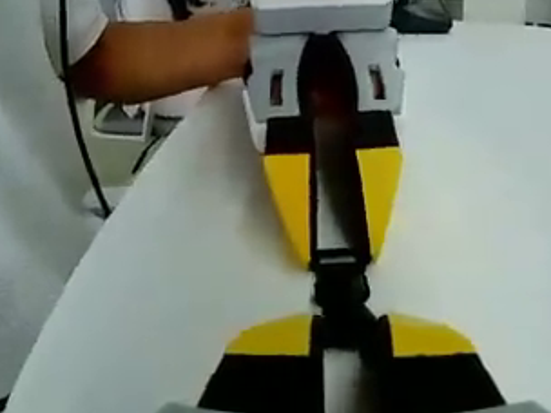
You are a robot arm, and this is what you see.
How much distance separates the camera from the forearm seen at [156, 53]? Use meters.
0.340 m
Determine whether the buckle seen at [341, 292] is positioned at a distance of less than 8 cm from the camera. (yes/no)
no
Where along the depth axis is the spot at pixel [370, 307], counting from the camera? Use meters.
0.142 m
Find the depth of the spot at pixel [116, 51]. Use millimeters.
343 mm
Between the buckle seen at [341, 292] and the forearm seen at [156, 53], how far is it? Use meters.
0.302 m
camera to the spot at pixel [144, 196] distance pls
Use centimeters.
22.4 cm
